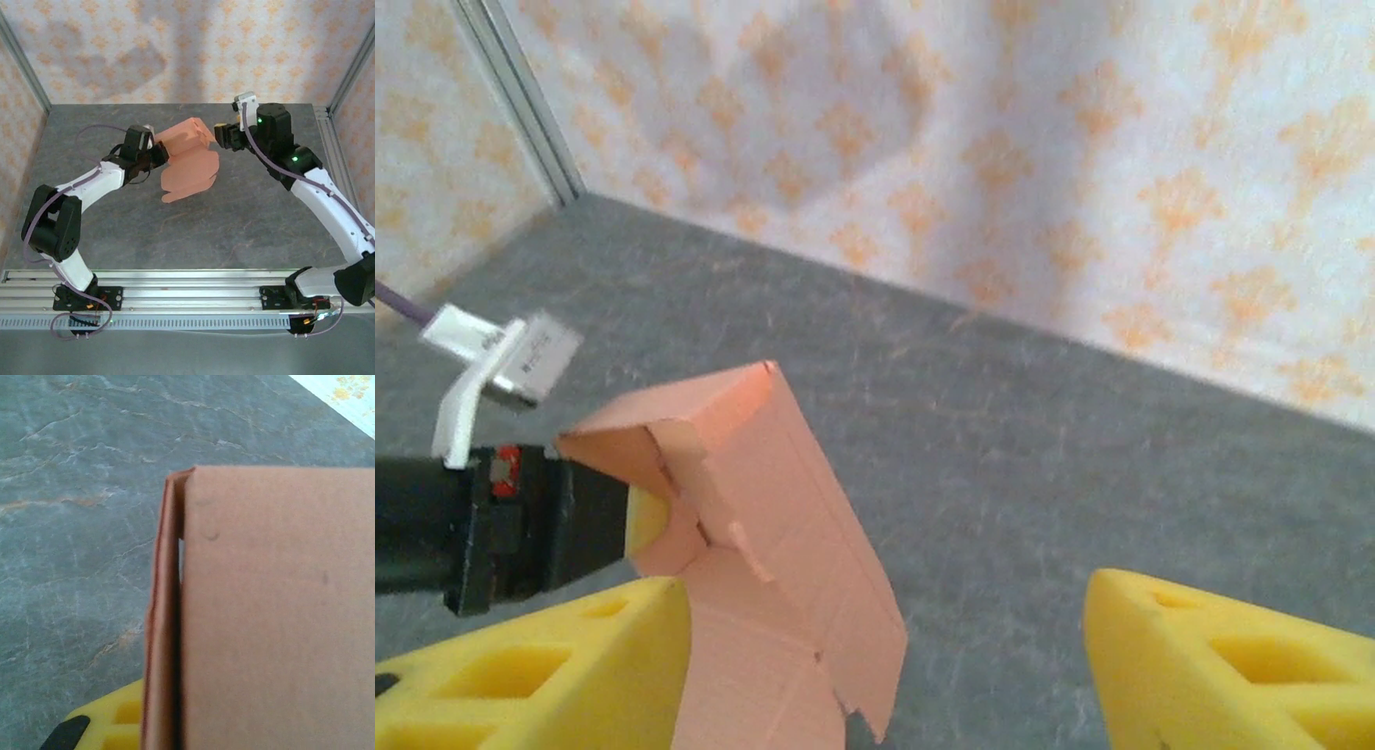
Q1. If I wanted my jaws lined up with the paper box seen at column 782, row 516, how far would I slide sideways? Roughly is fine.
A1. Something like 4 cm to the left.

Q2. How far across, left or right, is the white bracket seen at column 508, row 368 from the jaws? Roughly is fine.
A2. Close to 16 cm to the left.

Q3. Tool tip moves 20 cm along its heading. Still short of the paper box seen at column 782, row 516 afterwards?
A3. No

